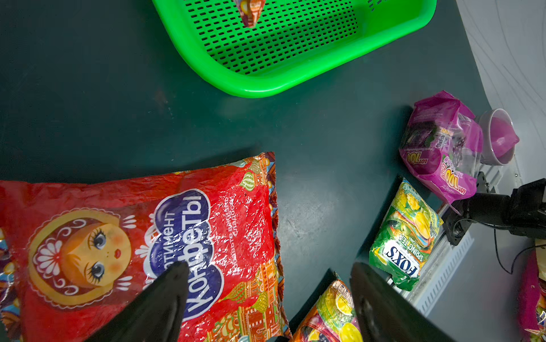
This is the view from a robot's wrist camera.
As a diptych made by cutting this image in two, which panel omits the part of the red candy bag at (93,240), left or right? right
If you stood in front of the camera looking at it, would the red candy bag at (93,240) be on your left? no
